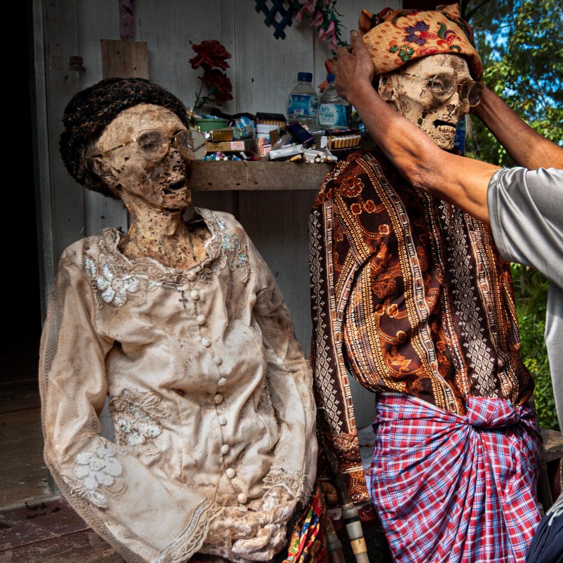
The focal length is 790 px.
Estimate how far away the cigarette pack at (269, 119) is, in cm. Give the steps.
Opposite edges: (255, 115), (286, 122)
Physical size ≈ 10.9 cm
Apparent size = √((286 - 255)² + (122 - 115)²) = 32 px
Depth = focal length × physical size / apparent size = 790 × 10.9 / 32 = 269.1 cm
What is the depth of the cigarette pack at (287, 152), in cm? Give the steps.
Opposite edges: (268, 156), (303, 148)
Physical size ≈ 11.4 cm
Apparent size = √((303 - 268)² + (156 - 148)²) = 36 px
Depth = focal length × physical size / apparent size = 790 × 11.4 / 36 = 250.2 cm
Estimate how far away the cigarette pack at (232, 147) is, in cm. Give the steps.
Opposite edges: (206, 146), (257, 146)
Physical size ≈ 16.3 cm
Apparent size = 257 - 206 = 51 px
Depth = focal length × physical size / apparent size = 790 × 16.3 / 51 = 252.5 cm
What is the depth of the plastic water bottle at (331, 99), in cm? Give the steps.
Opposite edges: (332, 73), (332, 129)
Physical size ≈ 20.0 cm
Apparent size = 129 - 73 = 56 px
Depth = focal length × physical size / apparent size = 790 × 20.0 / 56 = 282.1 cm
